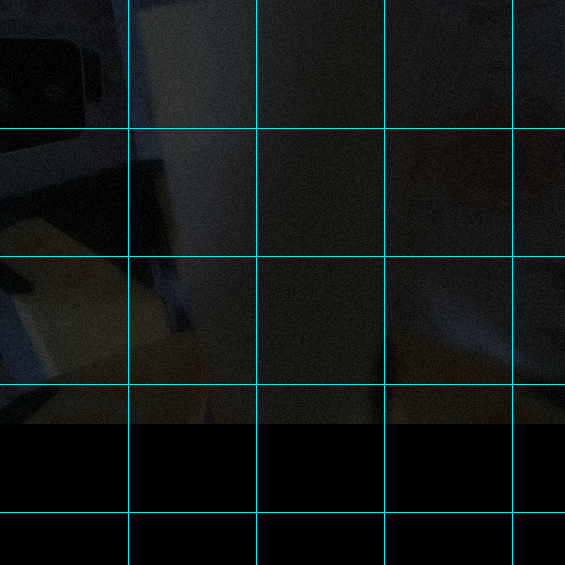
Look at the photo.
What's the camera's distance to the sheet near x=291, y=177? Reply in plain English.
0.052 m or so.
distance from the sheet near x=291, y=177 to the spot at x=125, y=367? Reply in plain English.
Somewhere around 0.053 m.
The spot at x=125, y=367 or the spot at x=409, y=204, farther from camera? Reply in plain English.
The spot at x=409, y=204 is the more distant one.
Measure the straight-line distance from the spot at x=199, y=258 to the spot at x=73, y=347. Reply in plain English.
approx 0.066 m
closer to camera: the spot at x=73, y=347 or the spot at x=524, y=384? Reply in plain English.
The spot at x=524, y=384 is closer to the camera.
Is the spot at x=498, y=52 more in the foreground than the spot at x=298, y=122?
No
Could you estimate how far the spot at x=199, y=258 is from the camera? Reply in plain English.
Depth: 0.063 m.
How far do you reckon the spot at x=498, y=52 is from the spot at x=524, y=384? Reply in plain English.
Around 0.069 m.
